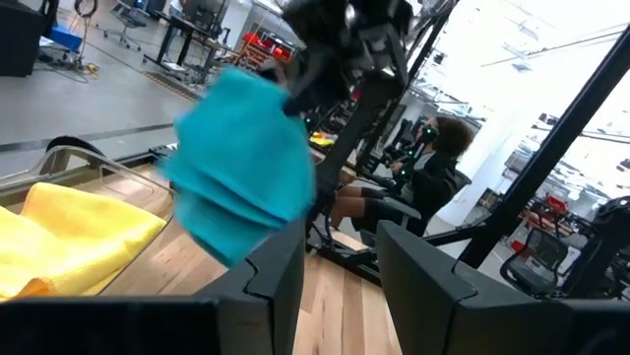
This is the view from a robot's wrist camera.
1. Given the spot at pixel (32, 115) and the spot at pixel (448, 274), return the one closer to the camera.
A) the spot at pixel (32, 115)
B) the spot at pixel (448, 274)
B
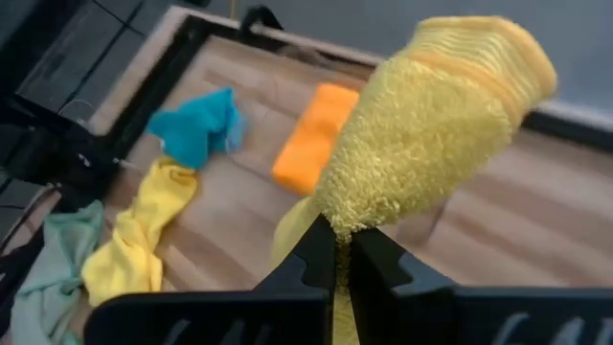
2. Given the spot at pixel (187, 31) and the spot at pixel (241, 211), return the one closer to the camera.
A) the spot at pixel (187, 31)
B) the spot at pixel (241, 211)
B
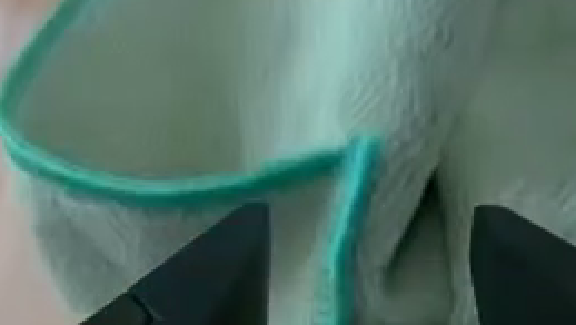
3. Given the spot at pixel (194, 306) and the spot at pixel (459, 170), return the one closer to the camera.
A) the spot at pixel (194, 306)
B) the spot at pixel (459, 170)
A
